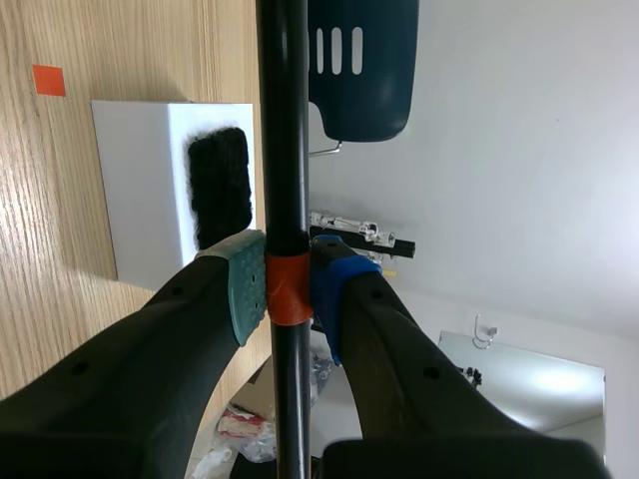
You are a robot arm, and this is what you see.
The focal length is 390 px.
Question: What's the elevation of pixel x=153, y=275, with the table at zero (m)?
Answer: about 0.047 m

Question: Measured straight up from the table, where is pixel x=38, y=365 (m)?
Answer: about 0.000 m

